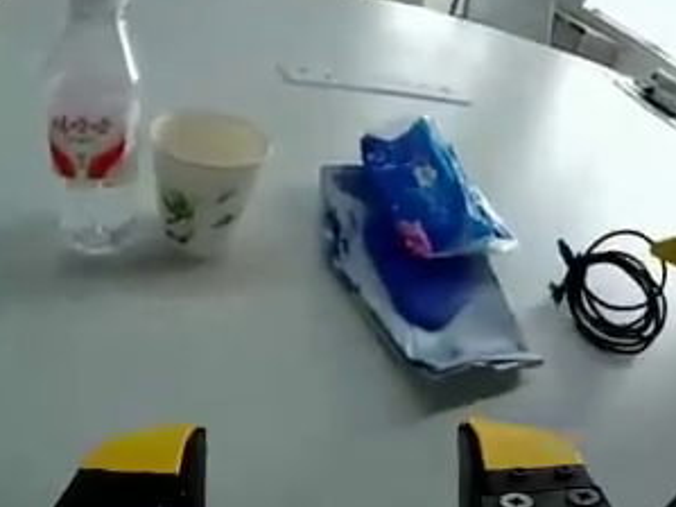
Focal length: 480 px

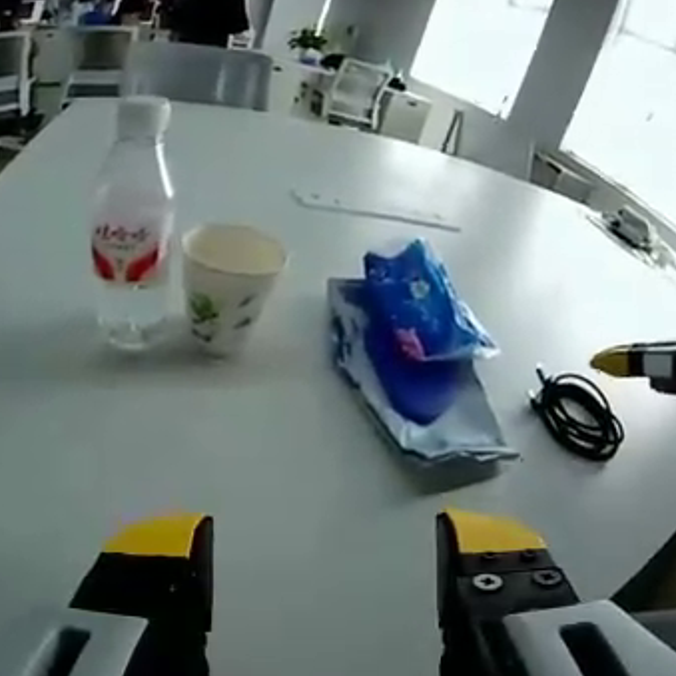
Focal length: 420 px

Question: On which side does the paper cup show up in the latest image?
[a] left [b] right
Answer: a

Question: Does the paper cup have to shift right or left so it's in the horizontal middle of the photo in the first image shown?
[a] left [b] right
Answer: b

